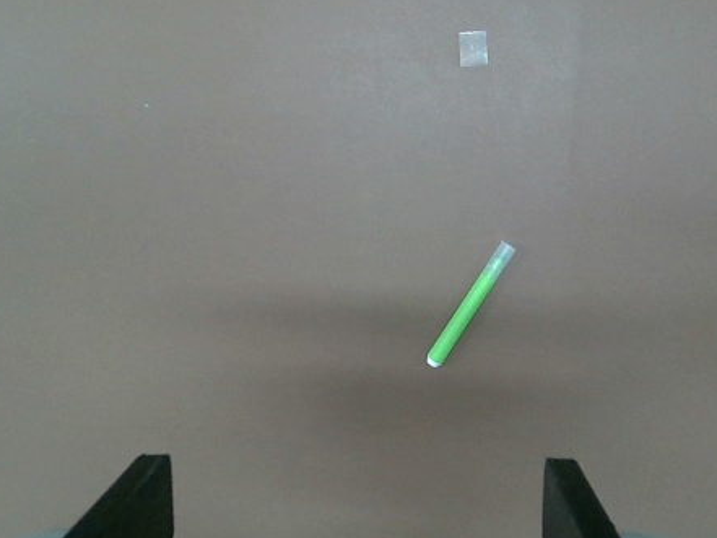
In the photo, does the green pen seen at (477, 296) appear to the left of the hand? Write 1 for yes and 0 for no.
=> 0
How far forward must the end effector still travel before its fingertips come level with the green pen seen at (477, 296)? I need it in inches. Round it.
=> 16 inches from the fingertips.
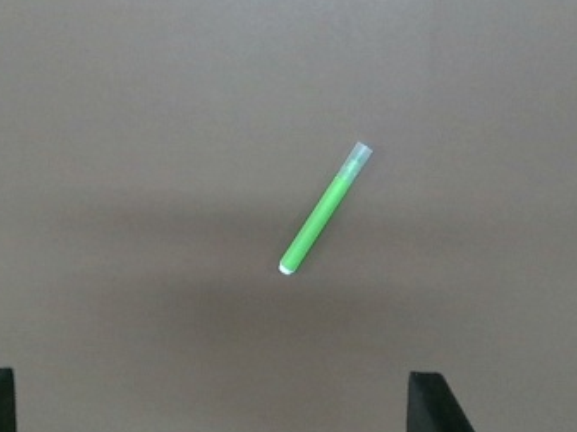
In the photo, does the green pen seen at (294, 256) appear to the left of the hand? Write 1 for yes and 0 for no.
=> 0
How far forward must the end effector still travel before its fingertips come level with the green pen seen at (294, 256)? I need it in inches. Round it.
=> 16 inches from the fingertips.
